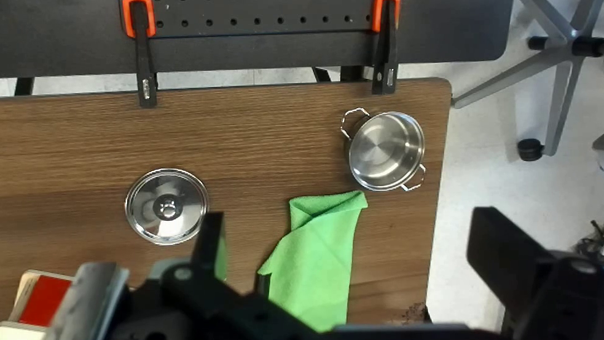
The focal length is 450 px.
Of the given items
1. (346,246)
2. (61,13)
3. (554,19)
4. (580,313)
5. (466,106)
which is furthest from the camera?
(466,106)

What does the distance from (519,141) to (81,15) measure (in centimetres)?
133.1

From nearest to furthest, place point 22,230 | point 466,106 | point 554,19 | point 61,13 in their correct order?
point 61,13
point 22,230
point 554,19
point 466,106

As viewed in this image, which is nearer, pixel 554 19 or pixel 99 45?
pixel 99 45

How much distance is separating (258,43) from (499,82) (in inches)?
37.49

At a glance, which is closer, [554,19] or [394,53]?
[394,53]

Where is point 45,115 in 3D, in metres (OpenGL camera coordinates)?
(-0.269, 0.058, -0.457)

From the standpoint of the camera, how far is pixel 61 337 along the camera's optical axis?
0.291ft

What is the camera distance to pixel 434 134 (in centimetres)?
58.2

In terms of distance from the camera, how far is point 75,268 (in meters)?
0.519

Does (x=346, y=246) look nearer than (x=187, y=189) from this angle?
No

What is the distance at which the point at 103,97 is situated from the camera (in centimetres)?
46.7

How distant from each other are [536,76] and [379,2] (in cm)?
106.6

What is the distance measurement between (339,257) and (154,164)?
0.850ft

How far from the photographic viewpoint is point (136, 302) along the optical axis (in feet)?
0.358

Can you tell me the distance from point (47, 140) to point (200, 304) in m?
0.445

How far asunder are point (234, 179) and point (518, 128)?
1156mm

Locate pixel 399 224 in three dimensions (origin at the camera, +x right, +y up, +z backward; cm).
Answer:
(13.0, -7.4, -61.6)

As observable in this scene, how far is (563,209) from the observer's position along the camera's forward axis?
1569mm

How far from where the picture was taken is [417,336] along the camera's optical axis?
0.097m

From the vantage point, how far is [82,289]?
103 mm

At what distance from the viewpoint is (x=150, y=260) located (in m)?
0.541

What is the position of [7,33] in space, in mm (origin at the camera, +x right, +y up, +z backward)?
(-288, 134, -425)
